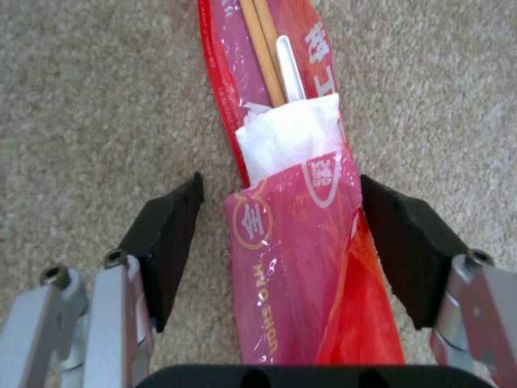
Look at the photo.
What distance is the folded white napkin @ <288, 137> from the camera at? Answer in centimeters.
11.5 cm
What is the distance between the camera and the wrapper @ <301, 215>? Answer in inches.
4.2 in
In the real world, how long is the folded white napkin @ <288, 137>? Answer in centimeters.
4.4 cm
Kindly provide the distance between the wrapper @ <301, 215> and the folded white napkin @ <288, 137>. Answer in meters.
0.027 m
